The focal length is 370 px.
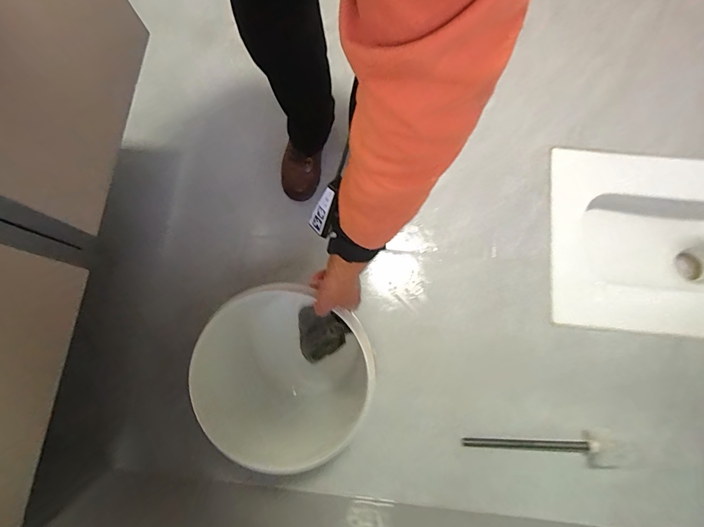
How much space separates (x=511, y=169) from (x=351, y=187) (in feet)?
2.50

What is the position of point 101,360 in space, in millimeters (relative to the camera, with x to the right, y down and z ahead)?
(-558, 216, 832)

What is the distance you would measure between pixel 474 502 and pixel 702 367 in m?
0.62

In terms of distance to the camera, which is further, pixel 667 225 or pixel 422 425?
pixel 667 225

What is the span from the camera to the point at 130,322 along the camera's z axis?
85.0 centimetres

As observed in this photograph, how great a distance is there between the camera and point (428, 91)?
205mm

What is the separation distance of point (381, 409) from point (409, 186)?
66.7 cm

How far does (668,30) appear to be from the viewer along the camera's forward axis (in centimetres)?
110.4

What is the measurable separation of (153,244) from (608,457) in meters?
1.12

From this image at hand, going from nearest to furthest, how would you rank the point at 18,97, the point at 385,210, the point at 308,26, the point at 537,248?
the point at 385,210 < the point at 18,97 < the point at 308,26 < the point at 537,248

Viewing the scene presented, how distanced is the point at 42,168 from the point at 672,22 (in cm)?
158.9

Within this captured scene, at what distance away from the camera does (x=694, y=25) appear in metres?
1.08

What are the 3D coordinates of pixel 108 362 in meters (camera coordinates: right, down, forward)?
(-0.546, 0.222, 0.837)

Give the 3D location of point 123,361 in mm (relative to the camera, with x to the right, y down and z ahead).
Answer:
(-521, 224, 852)

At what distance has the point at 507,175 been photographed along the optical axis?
0.95 metres

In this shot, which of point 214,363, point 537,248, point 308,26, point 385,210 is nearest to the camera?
point 385,210

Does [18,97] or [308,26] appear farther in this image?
[308,26]

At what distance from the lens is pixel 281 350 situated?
33.05 inches

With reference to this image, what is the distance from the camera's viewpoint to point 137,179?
912 mm

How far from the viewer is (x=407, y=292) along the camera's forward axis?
0.88m

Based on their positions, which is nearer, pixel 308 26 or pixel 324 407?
pixel 308 26

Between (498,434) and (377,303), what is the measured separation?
0.39m

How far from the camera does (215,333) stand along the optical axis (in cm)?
77.2
